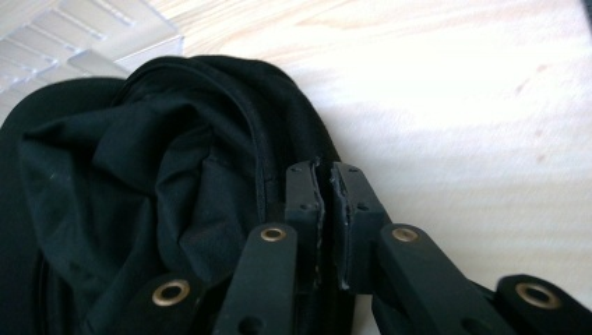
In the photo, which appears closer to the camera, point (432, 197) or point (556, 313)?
point (556, 313)

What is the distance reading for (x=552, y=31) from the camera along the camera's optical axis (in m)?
0.142

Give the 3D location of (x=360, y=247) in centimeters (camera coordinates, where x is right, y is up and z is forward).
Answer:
(1.7, -2.1, 7.8)

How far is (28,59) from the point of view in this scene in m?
0.291

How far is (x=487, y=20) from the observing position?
6.16 inches

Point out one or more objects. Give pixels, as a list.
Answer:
- cap [161,175]

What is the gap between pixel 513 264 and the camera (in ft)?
0.412

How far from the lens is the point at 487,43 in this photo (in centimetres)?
15.3

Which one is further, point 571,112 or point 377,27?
point 377,27

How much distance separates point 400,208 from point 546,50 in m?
0.100

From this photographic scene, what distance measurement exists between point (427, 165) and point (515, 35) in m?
0.077

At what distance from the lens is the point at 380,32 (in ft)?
0.599

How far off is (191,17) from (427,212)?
0.253m

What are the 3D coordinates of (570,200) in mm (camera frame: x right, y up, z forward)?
(112, -14, 123)

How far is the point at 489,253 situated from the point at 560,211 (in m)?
0.032

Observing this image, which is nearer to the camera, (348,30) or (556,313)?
(556,313)

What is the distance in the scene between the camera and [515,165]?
0.134m

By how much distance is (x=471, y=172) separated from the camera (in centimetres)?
14.1
